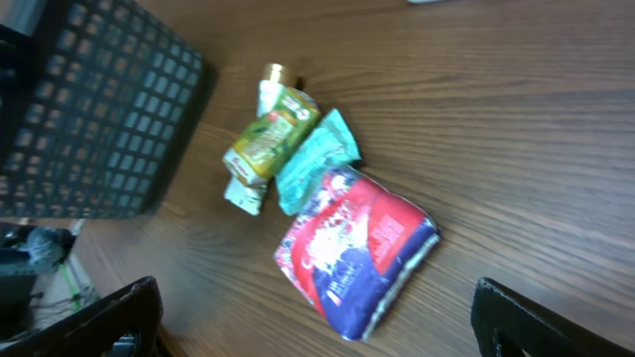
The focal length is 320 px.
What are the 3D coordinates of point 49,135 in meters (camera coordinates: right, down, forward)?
(-0.376, -0.059, 0.451)

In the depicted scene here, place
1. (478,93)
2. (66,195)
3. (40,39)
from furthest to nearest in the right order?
(66,195) → (40,39) → (478,93)

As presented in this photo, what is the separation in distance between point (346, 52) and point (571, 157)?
0.946 ft

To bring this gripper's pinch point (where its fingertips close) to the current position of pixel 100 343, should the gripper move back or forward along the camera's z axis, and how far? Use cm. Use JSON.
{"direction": "back", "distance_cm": 2.5}

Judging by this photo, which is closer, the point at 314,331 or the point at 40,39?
the point at 314,331

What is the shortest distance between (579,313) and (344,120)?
29.3cm

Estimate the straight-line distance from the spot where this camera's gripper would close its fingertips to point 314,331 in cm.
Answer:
30.4

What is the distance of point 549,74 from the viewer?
0.286 metres

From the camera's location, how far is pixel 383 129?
0.375 m

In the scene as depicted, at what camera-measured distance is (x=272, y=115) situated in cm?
41.4

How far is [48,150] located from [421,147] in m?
0.511

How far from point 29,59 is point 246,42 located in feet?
1.055

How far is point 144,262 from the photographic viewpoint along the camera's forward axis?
0.623 meters

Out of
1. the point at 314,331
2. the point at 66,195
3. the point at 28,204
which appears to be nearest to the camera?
the point at 314,331

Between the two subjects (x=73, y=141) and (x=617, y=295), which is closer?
(x=617, y=295)

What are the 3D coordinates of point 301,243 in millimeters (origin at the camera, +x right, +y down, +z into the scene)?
(-14, 68, 330)

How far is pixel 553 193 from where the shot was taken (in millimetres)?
263

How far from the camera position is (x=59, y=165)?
479 mm

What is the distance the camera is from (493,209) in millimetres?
286

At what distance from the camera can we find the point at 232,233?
48.8 cm

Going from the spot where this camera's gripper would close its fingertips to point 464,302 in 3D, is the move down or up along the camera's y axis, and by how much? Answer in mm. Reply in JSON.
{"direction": "down", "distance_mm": 76}

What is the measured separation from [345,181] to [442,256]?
4.52 inches

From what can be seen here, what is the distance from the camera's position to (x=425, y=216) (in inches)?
10.88

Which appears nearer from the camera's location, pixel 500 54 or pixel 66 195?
pixel 500 54

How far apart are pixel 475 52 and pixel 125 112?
20.03 inches

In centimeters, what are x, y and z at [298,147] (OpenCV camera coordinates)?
(-2.1, -3.8, 41.1)

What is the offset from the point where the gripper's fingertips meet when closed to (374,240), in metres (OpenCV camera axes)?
(0.053, 0.021, 0.191)
